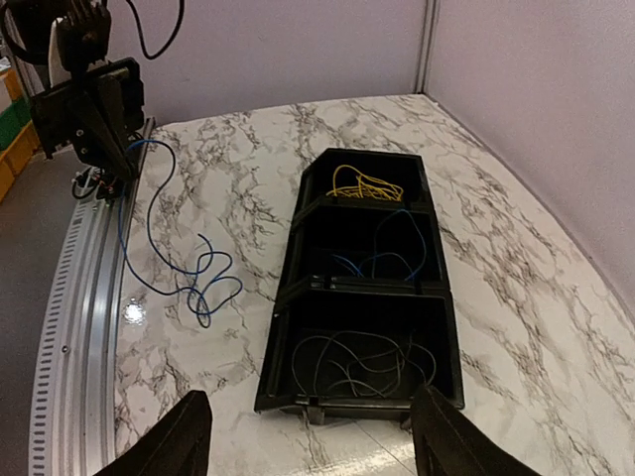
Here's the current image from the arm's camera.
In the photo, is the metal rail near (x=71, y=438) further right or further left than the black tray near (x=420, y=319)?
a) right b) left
b
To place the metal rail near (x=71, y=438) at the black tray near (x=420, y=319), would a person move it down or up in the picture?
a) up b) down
a
